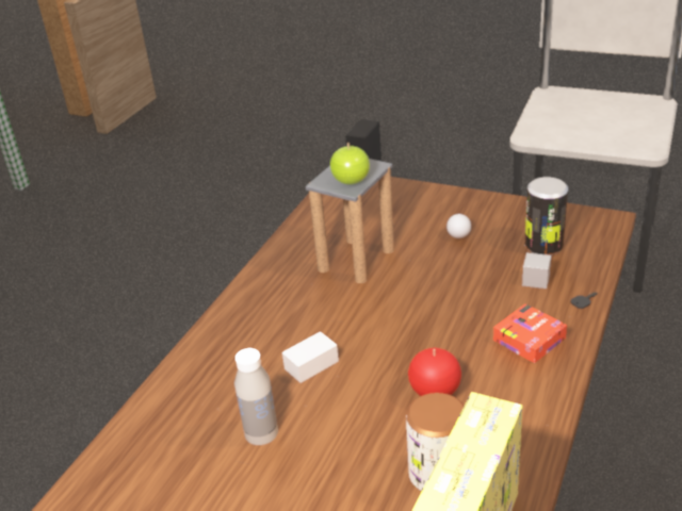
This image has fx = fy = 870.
Prompt: I need to know which is nearer the camera, the block at pixel (310, 357) or the ball at pixel (458, 226).
Response: block

Prompt: Check whether the can at pixel (546, 216) lies at a greater depth than the bottle at pixel (255, 398).
Response: Yep.

Prompt: Is the spot at pixel (249, 335) less than 2 m from the camera?
Response: Yep.

Prompt: Depth of the spot at pixel (528, 310) from the viewer? Answer in meters. Leave out the unit.
Response: 1.32

Prompt: Measure the straight-line distance from the block at pixel (310, 357) to the spot at pixel (528, 310). Answer in meters. Leave out the unit.
Response: 0.34

